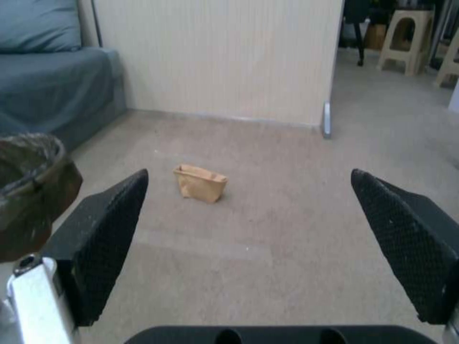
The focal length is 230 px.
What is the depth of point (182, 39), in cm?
131.1
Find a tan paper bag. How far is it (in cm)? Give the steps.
Location: (201, 184)
Edge pixels: (177, 178), (223, 190)
Size in pixels = sqrt((223 - 177)^2 + (190 - 178)^2) = 48 px
Physical size ≈ 17.7 cm
Depth = focal length * physical size / size in pixels = 230 * 17.7 / 48 = 84.8 cm
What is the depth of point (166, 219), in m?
0.752
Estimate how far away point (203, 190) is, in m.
0.822
